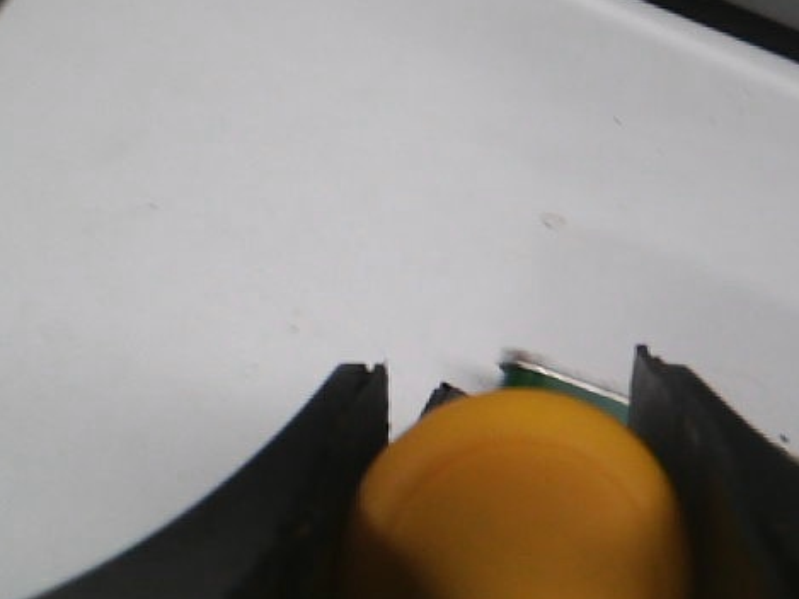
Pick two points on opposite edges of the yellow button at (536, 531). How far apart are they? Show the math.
Real span: about 3.9 cm
Edges: (350, 531), (684, 531)
Span in the image = 684 - 350 = 334 px
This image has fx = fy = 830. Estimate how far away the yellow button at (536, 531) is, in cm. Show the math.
Depth = focal length * real span / span in the image = 830 * 3.9 / 334 = 9.7 cm
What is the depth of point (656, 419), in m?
0.118
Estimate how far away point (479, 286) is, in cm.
31.9
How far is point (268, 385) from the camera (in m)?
0.294
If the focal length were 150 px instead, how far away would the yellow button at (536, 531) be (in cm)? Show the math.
Depth = focal length * real span / span in the image = 150 * 3.9 / 334 = 1.8 cm
